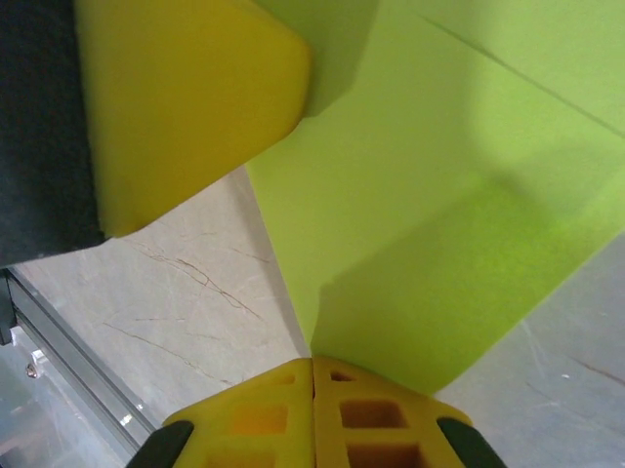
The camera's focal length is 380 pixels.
(1) Less than 11 centimetres between the lens and the point at x=419, y=160? Yes or no?
Solution: Yes
(2) Not the pixel distance, the real one: how far is the point at x=56, y=330 from the point at x=219, y=198?
Solution: 17.1 centimetres
(3) Is it the case that the point at x=575, y=18 is closer to the camera than the point at x=219, y=198? Yes or no?
Solution: Yes
(4) How far does the point at x=291, y=24 lie from the point of view of this shot?
Solution: 6.6 centimetres
(5) Distance between the point at x=419, y=160 and the point at x=575, y=18 please
Solution: 2.5 centimetres
(6) Along the viewing direction, how far away is the point at x=354, y=84?
Solution: 6.2 centimetres
(7) Give me the depth of the point at x=326, y=139.
Solution: 6.8 centimetres
(8) Camera-to-point at x=56, y=330 range?
Solution: 20.5 centimetres
